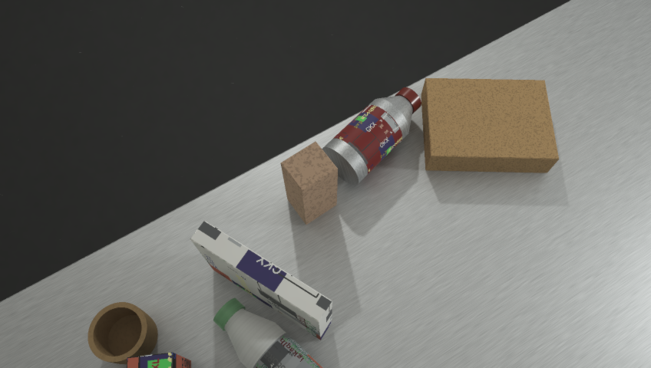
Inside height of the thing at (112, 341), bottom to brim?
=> Roughly 1.3 inches.
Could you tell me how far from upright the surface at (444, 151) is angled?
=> Roughly 90°.
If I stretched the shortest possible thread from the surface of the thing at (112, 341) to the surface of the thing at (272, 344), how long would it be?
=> Roughly 2.3 inches.
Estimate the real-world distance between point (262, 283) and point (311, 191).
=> Roughly 4.2 inches.
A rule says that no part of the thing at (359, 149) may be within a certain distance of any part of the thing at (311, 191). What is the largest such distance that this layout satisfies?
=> Roughly 0.8 inches.
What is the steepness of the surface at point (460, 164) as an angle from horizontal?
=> Roughly 90°.
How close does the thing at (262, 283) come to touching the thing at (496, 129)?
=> Roughly 8.0 inches.
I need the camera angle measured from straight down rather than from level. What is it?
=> Roughly 25°.
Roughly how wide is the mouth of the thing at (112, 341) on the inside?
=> Roughly 1.8 inches.
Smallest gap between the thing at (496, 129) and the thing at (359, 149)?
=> Roughly 0.2 inches.
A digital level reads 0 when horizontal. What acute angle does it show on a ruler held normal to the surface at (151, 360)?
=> Roughly 90°.
